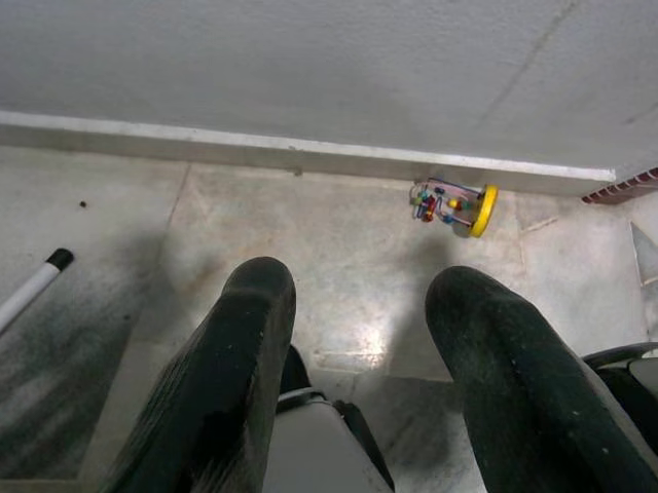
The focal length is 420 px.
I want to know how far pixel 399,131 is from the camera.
~21.8 inches
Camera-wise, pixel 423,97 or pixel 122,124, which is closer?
pixel 423,97
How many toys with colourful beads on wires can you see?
There is one toy with colourful beads on wires.
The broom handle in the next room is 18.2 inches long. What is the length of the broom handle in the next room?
18.2 inches
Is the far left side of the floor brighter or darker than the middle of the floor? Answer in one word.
Darker
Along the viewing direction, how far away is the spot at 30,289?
~23.2 inches
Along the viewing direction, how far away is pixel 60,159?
~26.1 inches
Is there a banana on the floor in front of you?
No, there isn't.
